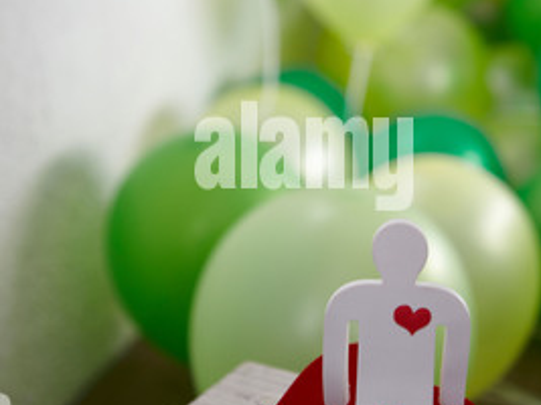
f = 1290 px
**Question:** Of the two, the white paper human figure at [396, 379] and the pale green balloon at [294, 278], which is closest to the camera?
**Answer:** the white paper human figure

